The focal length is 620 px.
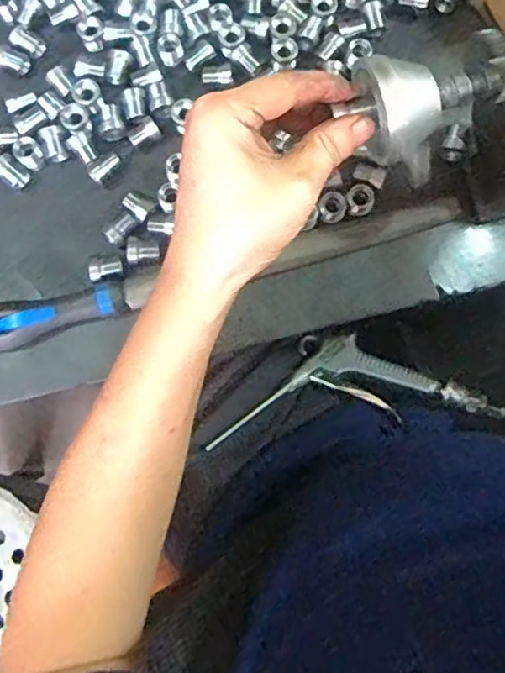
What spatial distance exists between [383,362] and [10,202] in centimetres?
34.8

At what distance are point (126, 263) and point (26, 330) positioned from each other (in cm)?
8.1

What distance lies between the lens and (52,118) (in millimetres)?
441

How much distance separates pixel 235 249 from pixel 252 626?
242 mm

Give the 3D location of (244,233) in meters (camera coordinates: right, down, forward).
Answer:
(-0.004, -0.047, 0.269)

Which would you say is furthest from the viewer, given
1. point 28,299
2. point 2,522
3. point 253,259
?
point 2,522

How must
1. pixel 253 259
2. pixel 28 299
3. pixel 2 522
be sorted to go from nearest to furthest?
pixel 253 259
pixel 28 299
pixel 2 522

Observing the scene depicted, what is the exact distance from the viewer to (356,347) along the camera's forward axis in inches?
23.19

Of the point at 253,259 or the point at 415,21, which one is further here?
the point at 415,21

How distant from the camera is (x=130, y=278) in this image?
17.14 inches

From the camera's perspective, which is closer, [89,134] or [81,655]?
[81,655]

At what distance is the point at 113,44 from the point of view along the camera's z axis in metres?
0.449

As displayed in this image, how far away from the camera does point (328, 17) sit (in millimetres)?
454

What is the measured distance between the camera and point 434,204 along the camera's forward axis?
0.452 meters

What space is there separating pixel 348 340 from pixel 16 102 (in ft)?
1.170

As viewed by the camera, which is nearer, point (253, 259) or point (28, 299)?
point (253, 259)

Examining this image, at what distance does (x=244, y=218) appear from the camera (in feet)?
0.876

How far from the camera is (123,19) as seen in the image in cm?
44.9

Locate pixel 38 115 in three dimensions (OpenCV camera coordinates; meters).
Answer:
(-0.163, -0.168, 0.442)

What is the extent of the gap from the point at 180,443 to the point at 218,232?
0.367 feet

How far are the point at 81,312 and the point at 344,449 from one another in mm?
251

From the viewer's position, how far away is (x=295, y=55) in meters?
0.452

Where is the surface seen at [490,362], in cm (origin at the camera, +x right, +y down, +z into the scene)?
(21.5, 1.8, 58.2)
